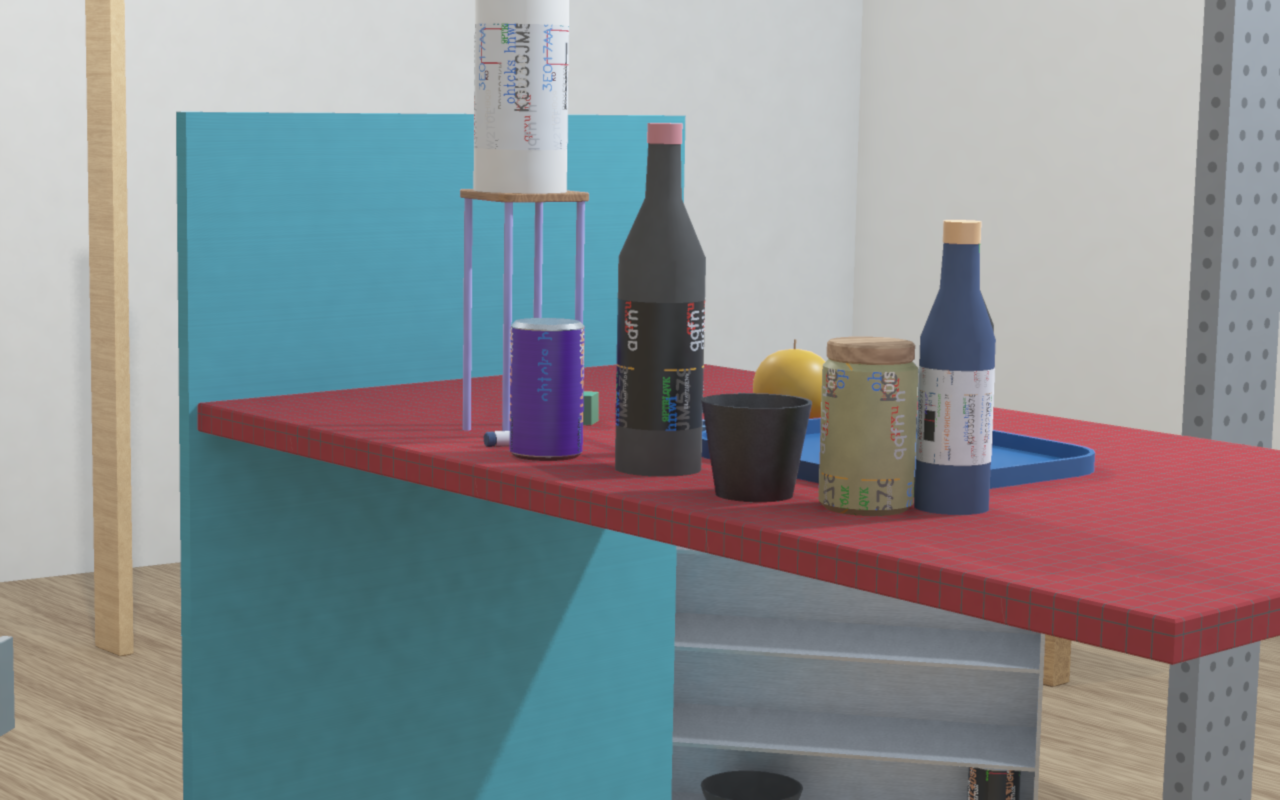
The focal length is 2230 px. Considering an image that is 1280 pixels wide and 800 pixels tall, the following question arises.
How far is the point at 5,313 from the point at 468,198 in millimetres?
3402

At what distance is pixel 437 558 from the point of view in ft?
8.320

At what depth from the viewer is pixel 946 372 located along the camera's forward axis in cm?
175.3

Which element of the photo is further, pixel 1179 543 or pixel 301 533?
pixel 301 533

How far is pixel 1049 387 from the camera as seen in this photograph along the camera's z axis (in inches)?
237.92

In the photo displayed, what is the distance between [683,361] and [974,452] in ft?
0.919

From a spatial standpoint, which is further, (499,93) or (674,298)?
(499,93)

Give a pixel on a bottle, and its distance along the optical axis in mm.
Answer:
[956, 384], 1752 mm

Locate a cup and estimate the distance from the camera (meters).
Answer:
(755,444), 1.790 meters

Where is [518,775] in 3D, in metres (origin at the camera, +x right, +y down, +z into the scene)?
(-0.145, 0.448, 2.656)

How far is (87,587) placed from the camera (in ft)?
17.300

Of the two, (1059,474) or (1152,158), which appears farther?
(1152,158)

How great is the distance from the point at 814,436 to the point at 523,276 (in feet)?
1.840

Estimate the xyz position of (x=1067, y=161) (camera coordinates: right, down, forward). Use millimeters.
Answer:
(1139, -636, 5934)

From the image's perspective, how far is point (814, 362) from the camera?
220.0cm

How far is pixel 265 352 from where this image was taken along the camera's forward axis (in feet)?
7.708

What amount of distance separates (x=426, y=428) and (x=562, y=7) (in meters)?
0.425

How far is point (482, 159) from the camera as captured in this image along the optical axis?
81.76 inches

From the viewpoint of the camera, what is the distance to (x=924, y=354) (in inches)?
69.56
